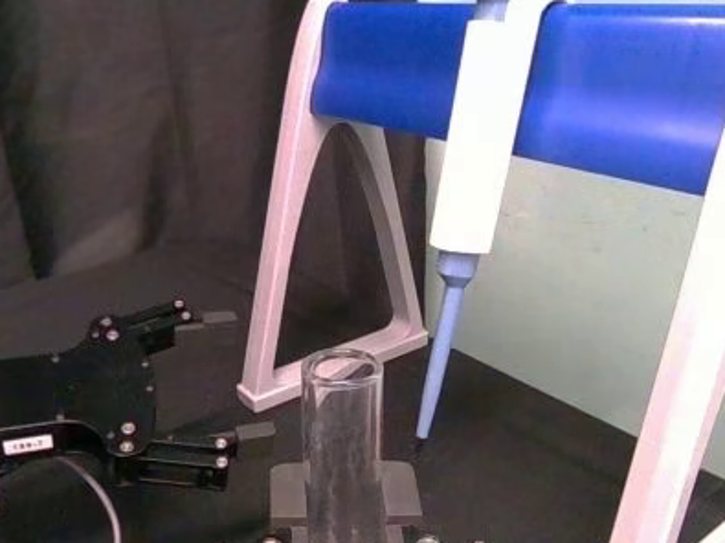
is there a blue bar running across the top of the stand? yes, the stand has a blue bar across its top.
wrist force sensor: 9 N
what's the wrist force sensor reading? 9 N
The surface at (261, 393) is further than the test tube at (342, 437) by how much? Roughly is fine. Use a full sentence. The additional distance from the camera to the surface at (261, 393), beyond the test tube at (342, 437), is 38 cm.
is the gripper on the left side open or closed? it's open
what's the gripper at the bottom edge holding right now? a clear glass tube
